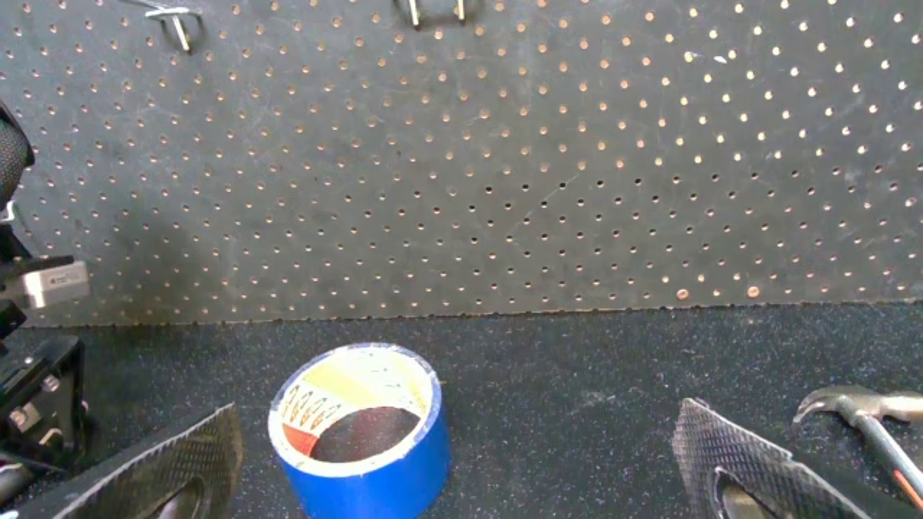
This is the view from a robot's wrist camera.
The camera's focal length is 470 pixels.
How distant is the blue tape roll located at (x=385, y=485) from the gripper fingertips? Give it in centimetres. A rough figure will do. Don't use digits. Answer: Fourteen centimetres
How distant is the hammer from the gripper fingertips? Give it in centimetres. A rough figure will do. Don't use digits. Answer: Twenty-seven centimetres
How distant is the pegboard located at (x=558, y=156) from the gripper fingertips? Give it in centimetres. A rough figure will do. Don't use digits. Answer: Twenty-five centimetres
